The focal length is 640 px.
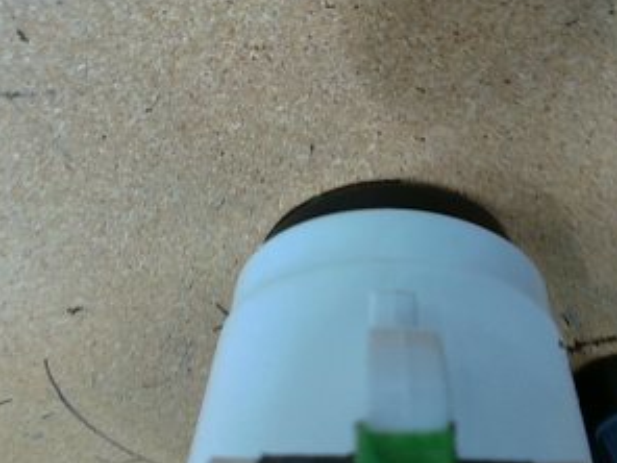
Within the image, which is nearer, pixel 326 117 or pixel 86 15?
pixel 86 15

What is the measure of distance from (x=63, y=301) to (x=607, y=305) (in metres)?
0.27

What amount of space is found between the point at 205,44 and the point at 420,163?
0.302ft

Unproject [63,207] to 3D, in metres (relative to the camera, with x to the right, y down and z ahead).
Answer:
(-0.102, -0.010, 0.270)

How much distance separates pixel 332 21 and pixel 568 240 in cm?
14.6

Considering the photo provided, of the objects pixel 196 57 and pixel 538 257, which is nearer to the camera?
pixel 196 57

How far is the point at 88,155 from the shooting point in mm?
249

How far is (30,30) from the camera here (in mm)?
213

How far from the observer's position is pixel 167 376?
14.32 inches

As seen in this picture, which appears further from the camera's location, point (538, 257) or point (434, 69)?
point (538, 257)

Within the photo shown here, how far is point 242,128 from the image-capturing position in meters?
0.24

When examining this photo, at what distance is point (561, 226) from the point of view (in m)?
0.27

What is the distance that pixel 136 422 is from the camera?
403 mm

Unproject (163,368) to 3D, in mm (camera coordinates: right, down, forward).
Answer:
(-81, 76, 357)

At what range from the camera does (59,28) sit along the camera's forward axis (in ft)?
0.69

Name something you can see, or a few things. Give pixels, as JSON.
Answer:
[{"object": "cup", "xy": [292, 353]}]

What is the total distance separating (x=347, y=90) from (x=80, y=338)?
204mm

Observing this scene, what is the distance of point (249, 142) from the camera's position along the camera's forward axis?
243 millimetres
